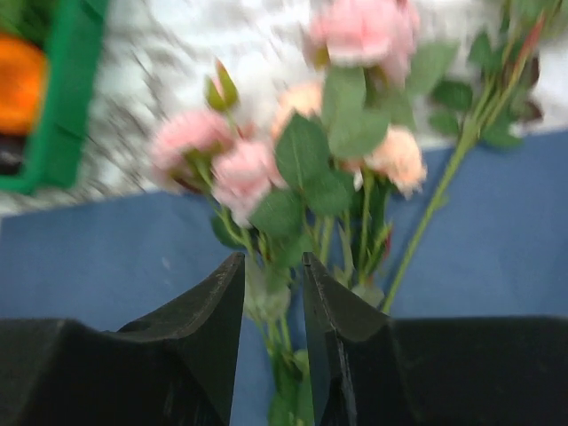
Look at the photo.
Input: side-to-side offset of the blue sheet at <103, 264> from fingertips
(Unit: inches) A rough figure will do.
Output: 6 inches to the left
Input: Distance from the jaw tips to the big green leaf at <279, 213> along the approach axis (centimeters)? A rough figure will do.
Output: 7 centimeters
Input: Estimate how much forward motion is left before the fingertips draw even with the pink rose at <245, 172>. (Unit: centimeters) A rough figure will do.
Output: 10 centimeters
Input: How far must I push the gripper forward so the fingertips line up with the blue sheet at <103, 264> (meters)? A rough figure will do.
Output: 0.09 meters
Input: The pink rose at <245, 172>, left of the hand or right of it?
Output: left
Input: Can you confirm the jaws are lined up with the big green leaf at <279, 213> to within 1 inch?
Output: nope
